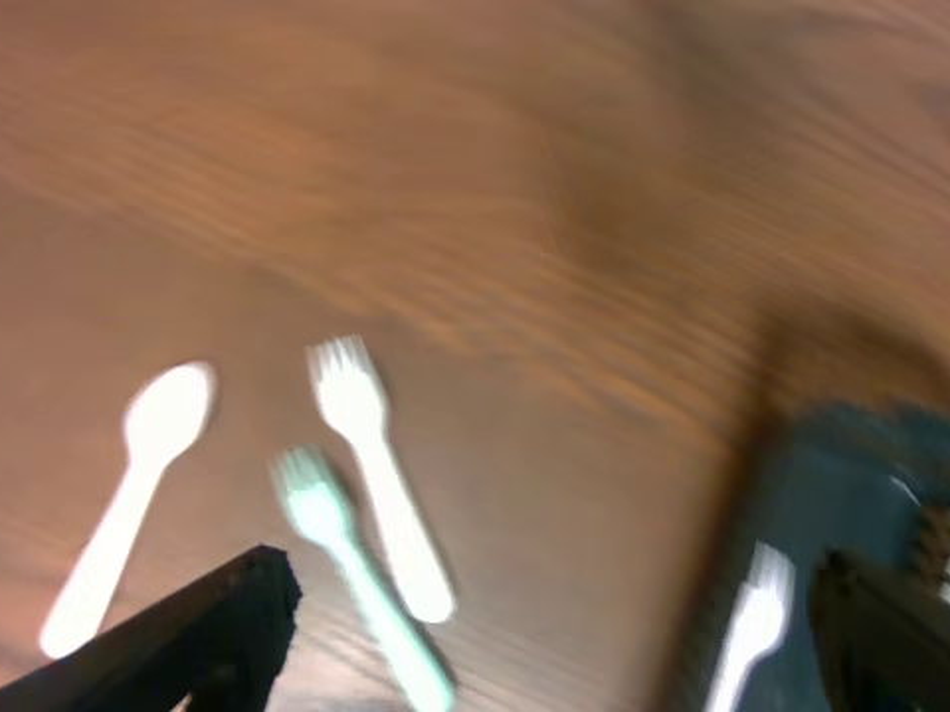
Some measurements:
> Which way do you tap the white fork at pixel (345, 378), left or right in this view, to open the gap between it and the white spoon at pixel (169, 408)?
right
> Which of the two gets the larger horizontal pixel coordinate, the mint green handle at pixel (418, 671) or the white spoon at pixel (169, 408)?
the mint green handle
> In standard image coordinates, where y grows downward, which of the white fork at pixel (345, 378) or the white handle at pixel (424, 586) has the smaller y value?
the white fork
